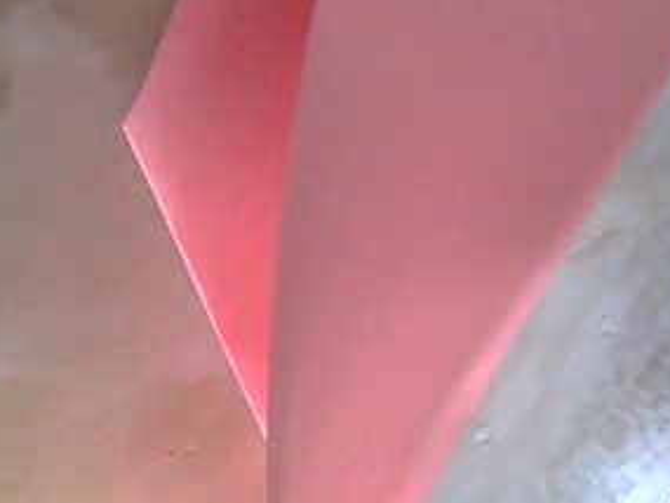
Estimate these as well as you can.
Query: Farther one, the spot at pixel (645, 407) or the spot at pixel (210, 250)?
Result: The spot at pixel (645, 407)
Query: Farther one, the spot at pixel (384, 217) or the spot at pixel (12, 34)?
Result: The spot at pixel (384, 217)
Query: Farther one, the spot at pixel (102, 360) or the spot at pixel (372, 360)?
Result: The spot at pixel (372, 360)
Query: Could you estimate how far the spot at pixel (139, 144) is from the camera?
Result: 7.6 centimeters
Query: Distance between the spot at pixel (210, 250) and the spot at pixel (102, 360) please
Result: 1.5 centimeters
